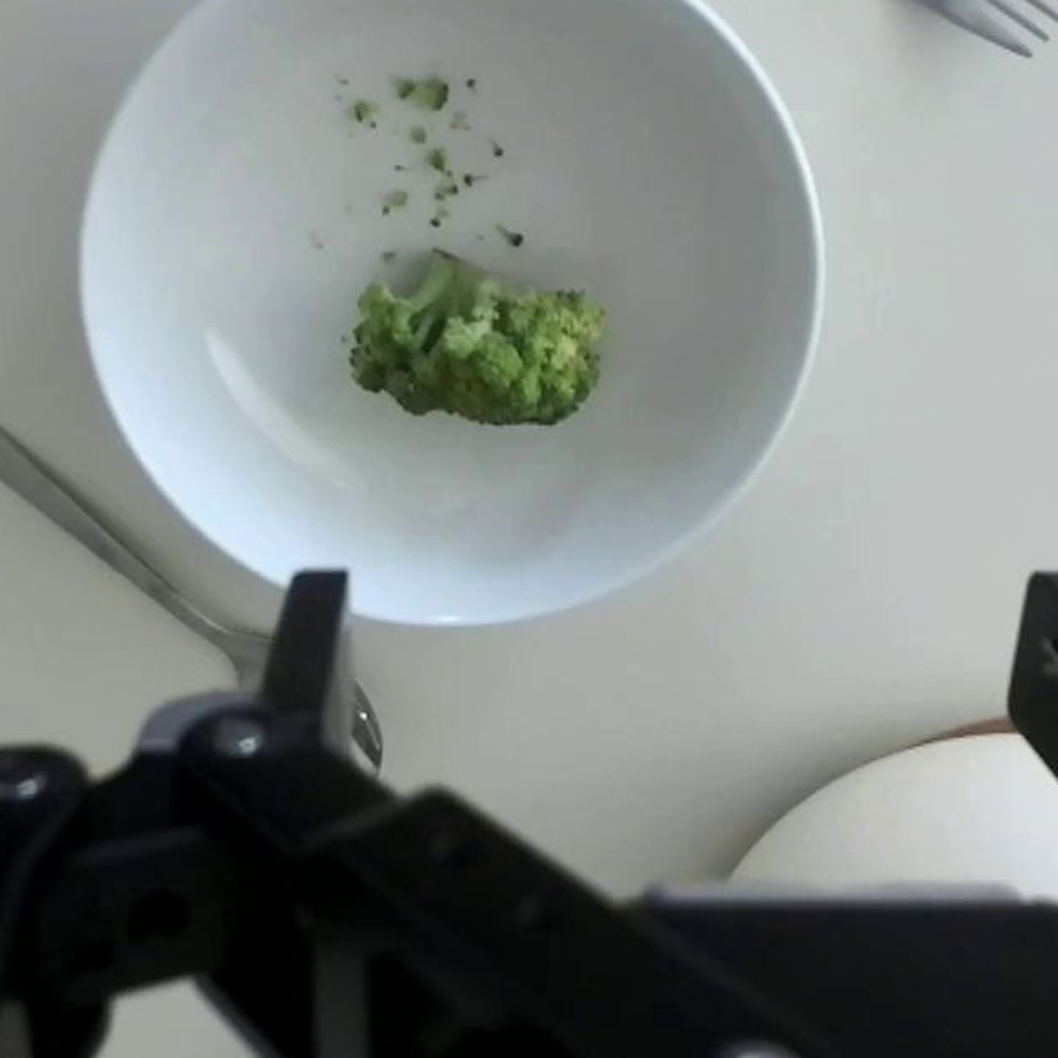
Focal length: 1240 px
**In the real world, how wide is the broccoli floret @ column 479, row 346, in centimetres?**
~4.1 centimetres

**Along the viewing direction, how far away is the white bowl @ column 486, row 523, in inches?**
~14.1 inches

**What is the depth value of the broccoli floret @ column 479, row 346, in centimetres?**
~33.0 centimetres

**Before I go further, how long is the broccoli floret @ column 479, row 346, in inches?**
~2.7 inches

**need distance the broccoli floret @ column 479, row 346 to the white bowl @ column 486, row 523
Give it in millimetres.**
~57 millimetres

